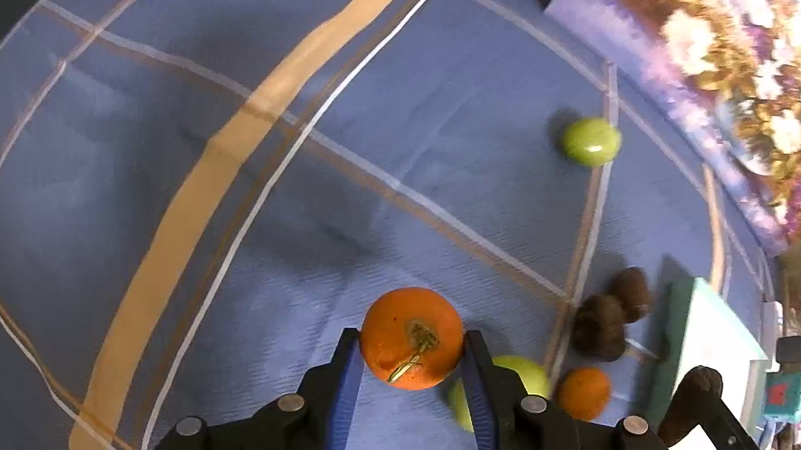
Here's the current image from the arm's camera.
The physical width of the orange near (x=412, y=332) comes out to 3.3 cm.
